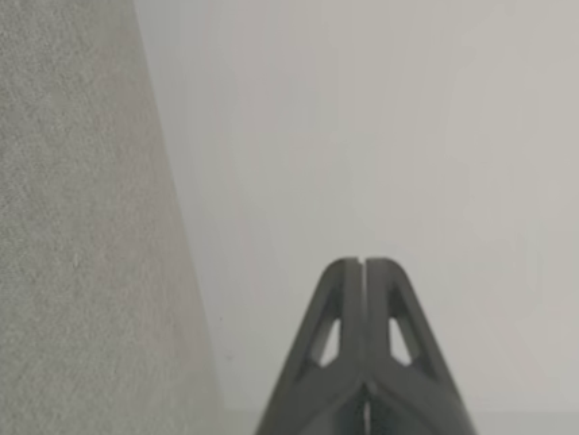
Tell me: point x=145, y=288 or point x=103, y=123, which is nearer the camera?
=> point x=103, y=123
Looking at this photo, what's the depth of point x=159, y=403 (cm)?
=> 42
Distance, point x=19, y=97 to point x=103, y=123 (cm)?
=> 8
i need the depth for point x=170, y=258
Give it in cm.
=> 45
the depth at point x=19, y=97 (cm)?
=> 26
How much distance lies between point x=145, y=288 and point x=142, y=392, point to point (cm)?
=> 6
